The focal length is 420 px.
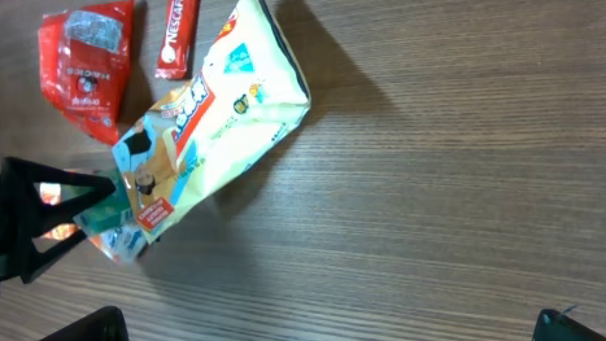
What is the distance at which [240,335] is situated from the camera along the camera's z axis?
0.376m

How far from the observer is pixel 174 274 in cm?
41.0

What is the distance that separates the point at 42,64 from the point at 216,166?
0.646ft

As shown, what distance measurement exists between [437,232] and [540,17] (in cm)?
16.6

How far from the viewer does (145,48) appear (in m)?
0.435

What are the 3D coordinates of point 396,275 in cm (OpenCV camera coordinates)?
(7.2, 8.0, 31.6)

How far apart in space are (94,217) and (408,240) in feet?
0.901

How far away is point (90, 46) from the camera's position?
410 millimetres

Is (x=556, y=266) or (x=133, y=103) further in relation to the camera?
(x=133, y=103)

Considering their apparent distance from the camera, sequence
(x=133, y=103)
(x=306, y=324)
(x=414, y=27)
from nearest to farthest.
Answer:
1. (x=414, y=27)
2. (x=306, y=324)
3. (x=133, y=103)

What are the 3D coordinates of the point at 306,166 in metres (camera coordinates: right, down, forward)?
(0.004, -0.003, 0.352)

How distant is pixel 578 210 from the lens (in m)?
0.265

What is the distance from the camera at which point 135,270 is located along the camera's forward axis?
1.420 ft

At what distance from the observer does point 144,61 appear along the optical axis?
1.429ft

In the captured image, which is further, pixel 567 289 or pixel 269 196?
pixel 269 196

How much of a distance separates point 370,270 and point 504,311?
99mm

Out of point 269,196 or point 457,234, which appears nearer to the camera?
point 457,234

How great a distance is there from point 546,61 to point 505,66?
0.026 m

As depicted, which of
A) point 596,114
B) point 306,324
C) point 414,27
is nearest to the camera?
point 596,114

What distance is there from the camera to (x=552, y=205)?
0.272 m

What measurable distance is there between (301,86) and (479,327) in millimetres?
215

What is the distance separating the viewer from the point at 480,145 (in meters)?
0.293

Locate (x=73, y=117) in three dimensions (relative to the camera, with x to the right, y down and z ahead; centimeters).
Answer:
(-21.8, -5.1, 41.3)
